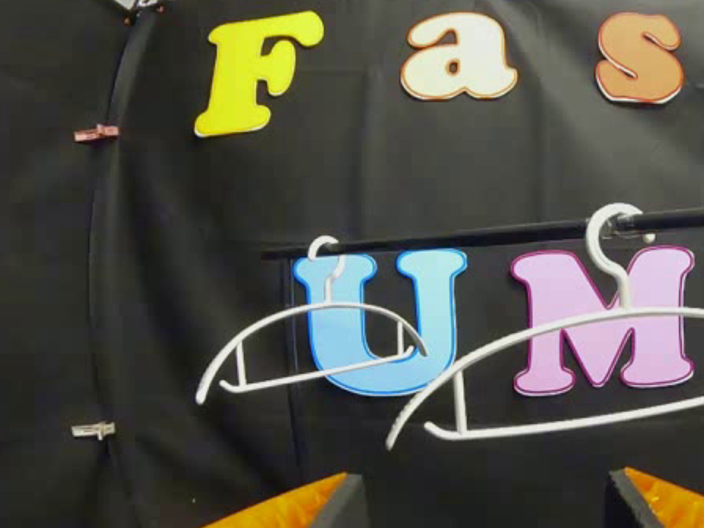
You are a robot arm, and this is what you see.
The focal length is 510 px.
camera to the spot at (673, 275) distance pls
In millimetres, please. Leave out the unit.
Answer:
801
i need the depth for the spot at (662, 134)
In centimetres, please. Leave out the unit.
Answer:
81.7
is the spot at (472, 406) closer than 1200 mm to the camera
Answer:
yep
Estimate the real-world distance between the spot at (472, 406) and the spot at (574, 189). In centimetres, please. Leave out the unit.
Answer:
51.8
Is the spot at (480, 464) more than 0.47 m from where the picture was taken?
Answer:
yep
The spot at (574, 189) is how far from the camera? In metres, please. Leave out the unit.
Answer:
0.868
